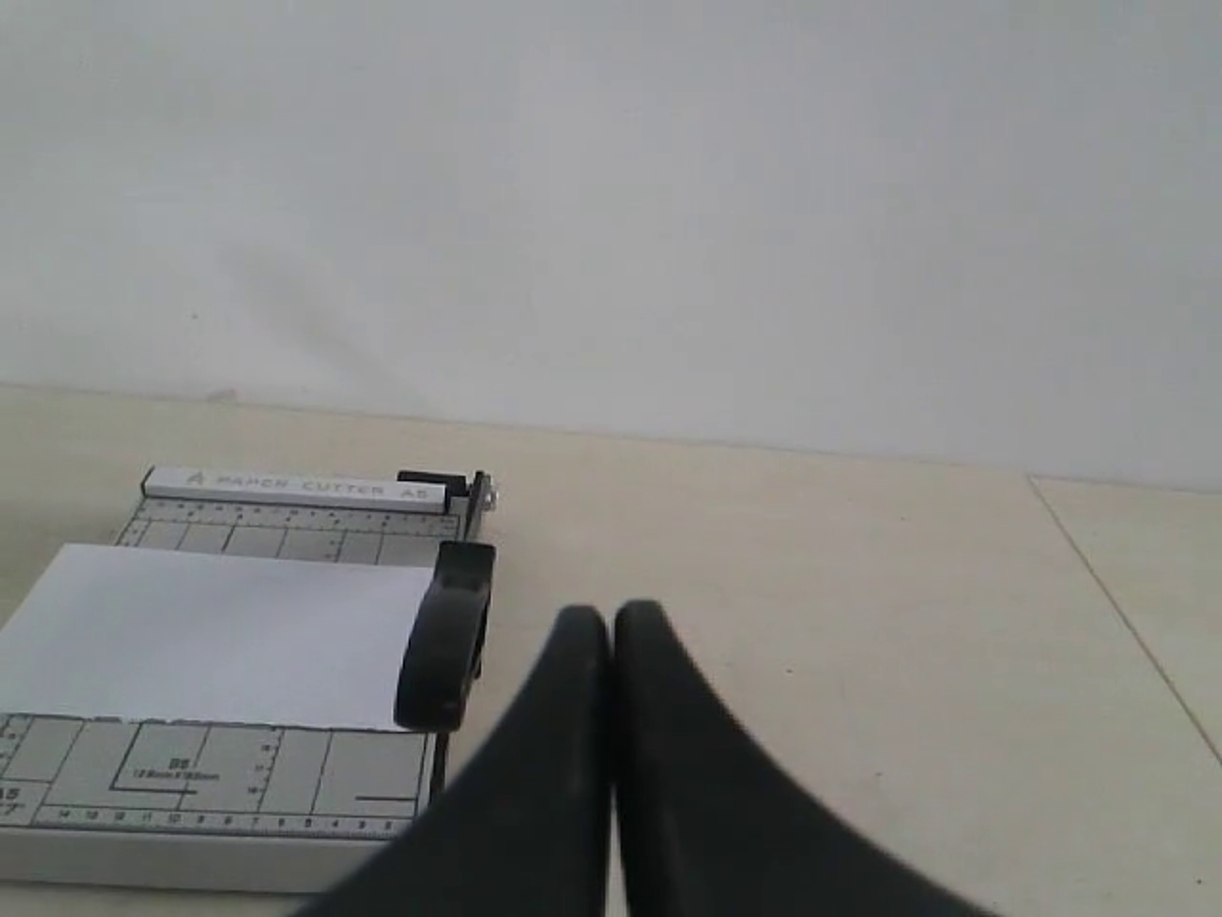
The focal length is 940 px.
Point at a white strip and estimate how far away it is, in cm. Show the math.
Location: (167, 482)
Edge pixels: (146, 481), (443, 498)
Span in pixels = √((443 − 146)² + (498 − 481)²) = 297 px
Physical span ≈ 16.2 cm
Distance = focal length × physical span / span in pixels = 940 × 16.2 / 297 = 51.3 cm
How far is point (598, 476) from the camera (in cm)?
66.0
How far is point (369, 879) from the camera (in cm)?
6.4
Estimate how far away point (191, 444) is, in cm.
63.5
